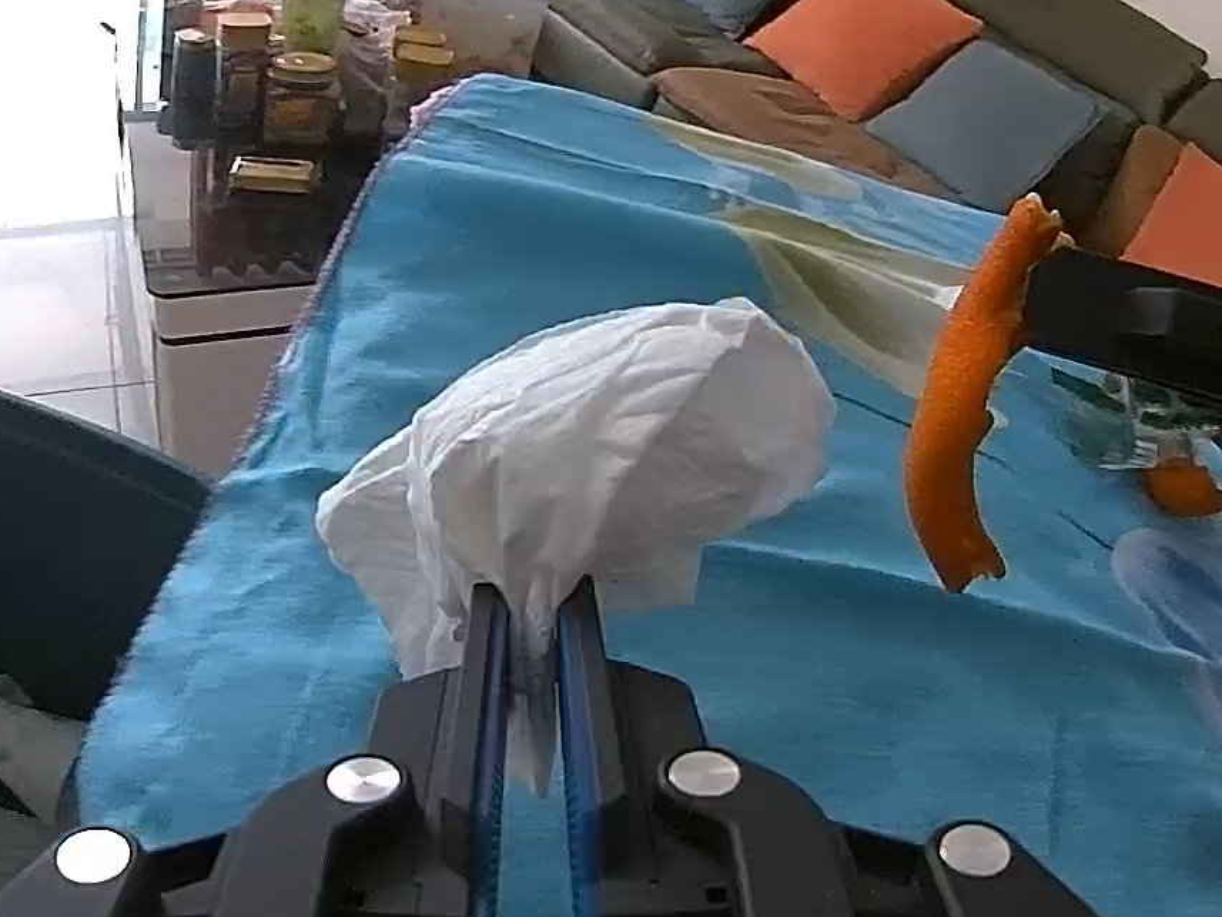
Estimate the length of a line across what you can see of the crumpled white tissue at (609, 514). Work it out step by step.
True span ~ 4.9 cm
Endpoints: (458, 381), (695, 591)
Span in pixels = sqrt((695 - 458)**2 + (591 - 381)**2) = 317 px
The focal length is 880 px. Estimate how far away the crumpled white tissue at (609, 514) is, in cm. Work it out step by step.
Distance = focal length * true span / span in pixels = 880 * 4.9 / 317 = 13.6 cm
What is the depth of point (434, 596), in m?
0.12
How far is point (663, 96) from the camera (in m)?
1.72
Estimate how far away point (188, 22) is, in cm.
113.4
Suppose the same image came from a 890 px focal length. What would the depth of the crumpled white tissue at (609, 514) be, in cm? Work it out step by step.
Distance = focal length * true span / span in pixels = 890 * 4.9 / 317 = 13.8 cm
